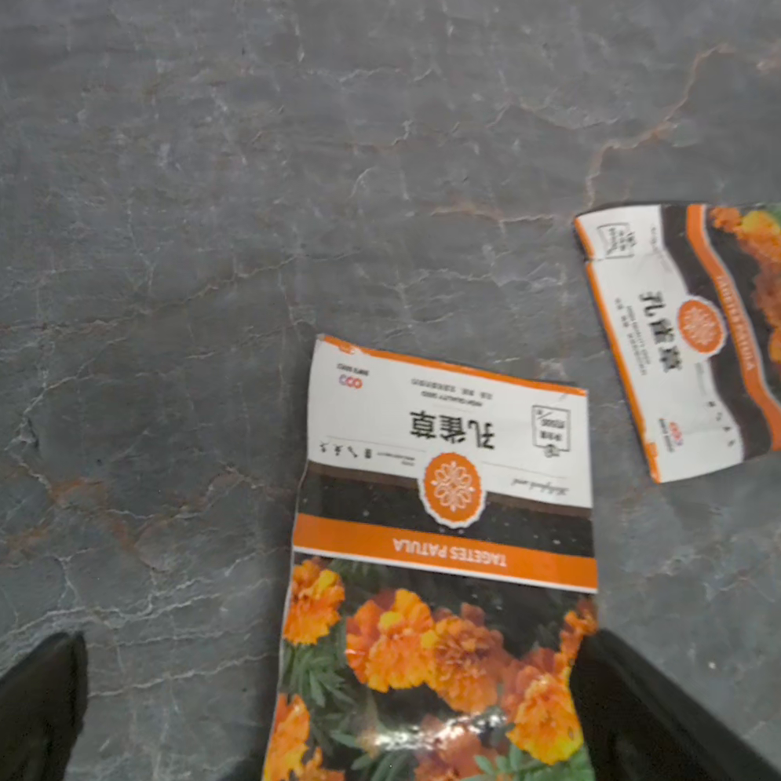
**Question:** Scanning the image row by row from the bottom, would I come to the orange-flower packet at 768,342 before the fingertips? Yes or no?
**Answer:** No.

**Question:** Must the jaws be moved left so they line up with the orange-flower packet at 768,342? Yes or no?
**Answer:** no

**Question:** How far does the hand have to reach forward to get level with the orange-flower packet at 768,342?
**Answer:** That'd be 15.2 cm.

